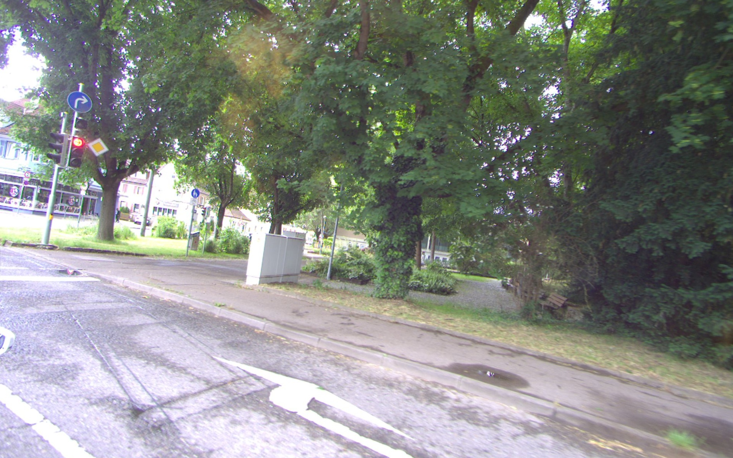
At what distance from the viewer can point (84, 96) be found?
11440mm

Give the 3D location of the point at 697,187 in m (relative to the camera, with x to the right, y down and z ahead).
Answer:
(5.60, -0.85, 6.41)

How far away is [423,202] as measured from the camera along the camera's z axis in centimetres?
988

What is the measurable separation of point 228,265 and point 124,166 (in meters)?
6.14

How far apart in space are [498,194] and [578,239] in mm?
3762

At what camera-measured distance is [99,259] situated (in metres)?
11.3

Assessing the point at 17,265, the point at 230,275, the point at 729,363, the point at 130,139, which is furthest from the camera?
the point at 130,139

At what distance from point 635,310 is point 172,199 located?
206 feet

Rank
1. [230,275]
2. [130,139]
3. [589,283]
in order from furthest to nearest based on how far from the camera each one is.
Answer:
[130,139] > [230,275] > [589,283]

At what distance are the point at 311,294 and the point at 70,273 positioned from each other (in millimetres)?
5323

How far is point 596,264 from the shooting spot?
29.2 ft

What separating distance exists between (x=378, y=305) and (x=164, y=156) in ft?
47.6

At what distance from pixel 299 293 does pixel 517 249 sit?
518 centimetres

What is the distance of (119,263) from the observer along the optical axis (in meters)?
11.2

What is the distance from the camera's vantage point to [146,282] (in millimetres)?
7886

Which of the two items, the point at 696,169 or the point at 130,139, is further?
the point at 130,139

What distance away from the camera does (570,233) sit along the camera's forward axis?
323 inches

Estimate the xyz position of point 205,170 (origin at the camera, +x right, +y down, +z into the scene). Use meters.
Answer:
(-12.25, -5.02, 28.40)

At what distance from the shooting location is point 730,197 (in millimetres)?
6077

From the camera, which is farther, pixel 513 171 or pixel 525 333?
pixel 513 171

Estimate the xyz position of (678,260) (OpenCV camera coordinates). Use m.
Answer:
(6.28, 0.41, 7.61)

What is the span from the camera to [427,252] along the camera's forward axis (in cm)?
7003
